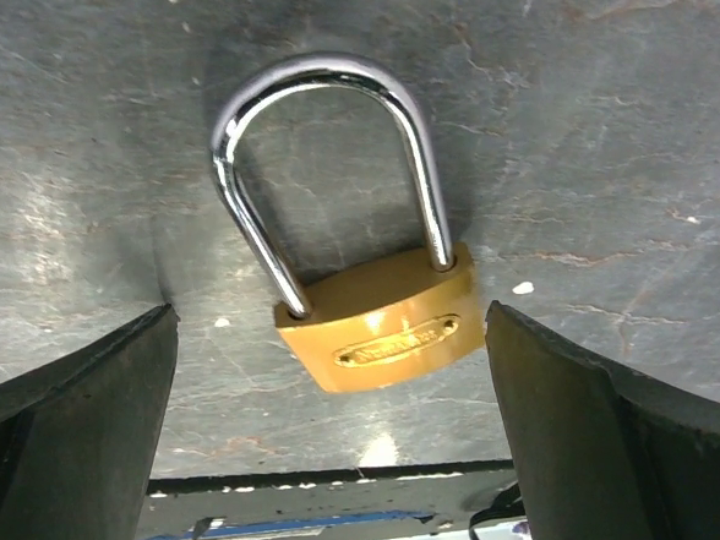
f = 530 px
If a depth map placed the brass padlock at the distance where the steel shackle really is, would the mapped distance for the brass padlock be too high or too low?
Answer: too low
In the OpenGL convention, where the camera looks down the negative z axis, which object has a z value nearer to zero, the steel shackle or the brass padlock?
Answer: the steel shackle
